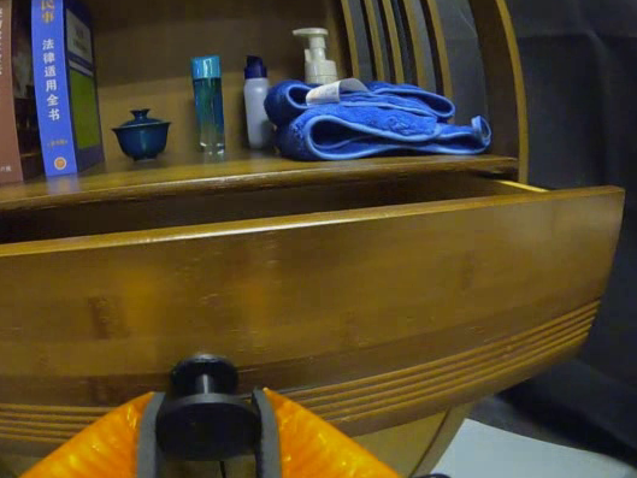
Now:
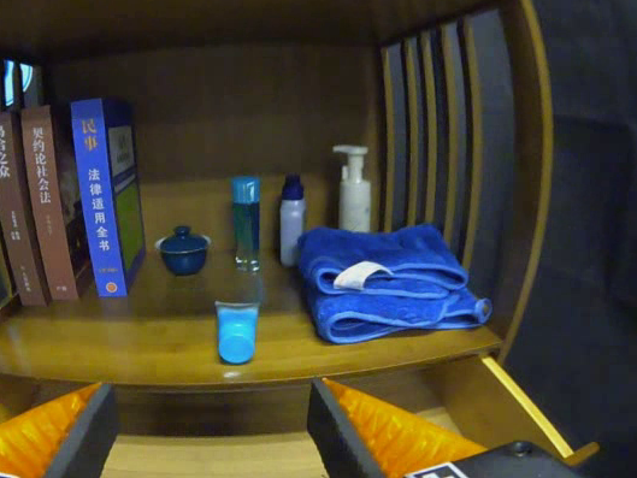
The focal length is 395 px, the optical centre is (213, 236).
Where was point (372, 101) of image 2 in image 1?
[329, 7]
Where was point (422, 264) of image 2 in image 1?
[401, 89]
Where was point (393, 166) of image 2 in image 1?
[356, 54]
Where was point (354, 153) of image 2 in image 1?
[315, 34]
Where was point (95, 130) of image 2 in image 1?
[54, 7]
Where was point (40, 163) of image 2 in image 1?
out of view
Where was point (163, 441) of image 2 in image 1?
hidden
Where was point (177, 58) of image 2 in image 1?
out of view
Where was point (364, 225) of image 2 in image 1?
hidden
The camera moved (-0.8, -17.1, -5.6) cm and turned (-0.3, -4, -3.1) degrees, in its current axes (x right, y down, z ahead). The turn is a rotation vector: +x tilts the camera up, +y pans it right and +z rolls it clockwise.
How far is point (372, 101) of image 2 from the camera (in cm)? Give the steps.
Match in image 1: (329, 7)
Lens distortion: too large to triangulate
Estimated depth ~ 55.3 cm
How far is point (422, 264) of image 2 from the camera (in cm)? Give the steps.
Match in image 1: (401, 89)
Lens distortion: too large to triangulate
Estimated depth ~ 34.3 cm
